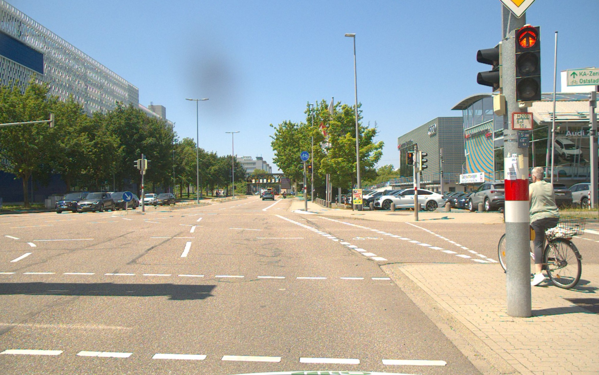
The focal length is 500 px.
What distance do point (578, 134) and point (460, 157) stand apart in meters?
33.8

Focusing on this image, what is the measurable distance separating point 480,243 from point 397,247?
241cm

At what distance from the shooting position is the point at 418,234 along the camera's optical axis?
15.7 metres

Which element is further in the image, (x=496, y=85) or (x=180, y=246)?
(x=180, y=246)

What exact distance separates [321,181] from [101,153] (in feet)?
98.3

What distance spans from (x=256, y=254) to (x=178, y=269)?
7.68 ft

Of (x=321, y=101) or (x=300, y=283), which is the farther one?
(x=321, y=101)

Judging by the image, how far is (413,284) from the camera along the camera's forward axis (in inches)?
310

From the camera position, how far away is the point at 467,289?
292 inches

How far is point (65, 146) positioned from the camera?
5307 cm

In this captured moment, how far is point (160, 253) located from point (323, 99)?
55925 millimetres

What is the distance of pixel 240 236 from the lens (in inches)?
601

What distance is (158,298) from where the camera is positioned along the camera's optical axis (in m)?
6.78

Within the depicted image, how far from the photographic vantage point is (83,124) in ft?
206

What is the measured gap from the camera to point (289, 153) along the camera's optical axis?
63.1m

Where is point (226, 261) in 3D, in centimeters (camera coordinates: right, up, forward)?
(-159, -149, 1022)

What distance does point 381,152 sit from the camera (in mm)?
32244

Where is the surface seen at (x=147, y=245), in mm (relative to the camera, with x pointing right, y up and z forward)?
(-3999, -1481, 12844)

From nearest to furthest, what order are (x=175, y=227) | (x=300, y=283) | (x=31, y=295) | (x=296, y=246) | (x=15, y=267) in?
(x=31, y=295), (x=300, y=283), (x=15, y=267), (x=296, y=246), (x=175, y=227)

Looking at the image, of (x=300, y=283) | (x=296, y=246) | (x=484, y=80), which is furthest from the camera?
(x=296, y=246)

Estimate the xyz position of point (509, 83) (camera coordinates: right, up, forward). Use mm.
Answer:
(2464, 1155, 6048)

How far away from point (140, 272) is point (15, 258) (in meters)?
3.82

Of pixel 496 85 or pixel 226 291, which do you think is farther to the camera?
pixel 226 291
